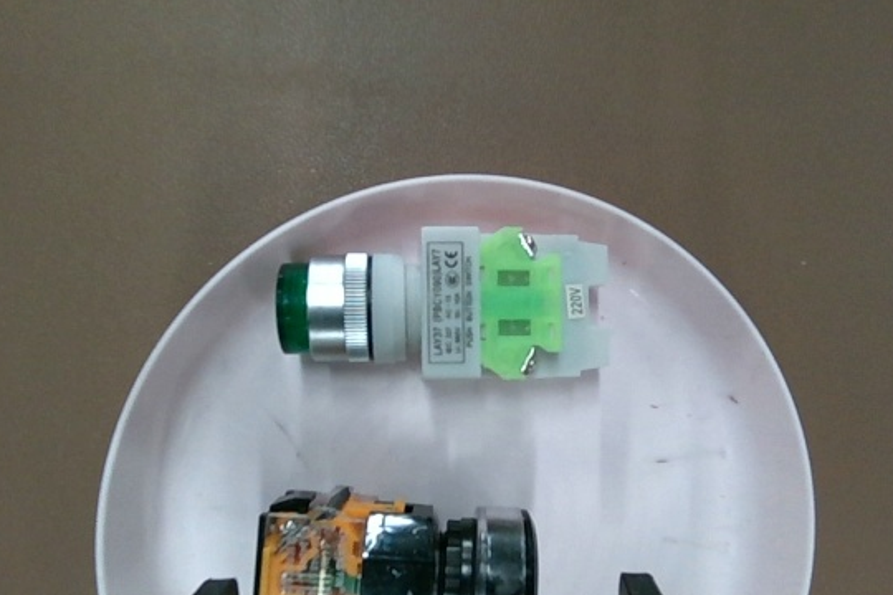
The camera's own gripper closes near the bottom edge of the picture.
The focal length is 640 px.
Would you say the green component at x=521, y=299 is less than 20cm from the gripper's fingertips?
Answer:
Yes
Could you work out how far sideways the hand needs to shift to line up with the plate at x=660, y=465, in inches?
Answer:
2.6in to the right
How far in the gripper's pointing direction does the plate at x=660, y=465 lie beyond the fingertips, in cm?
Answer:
2.6cm
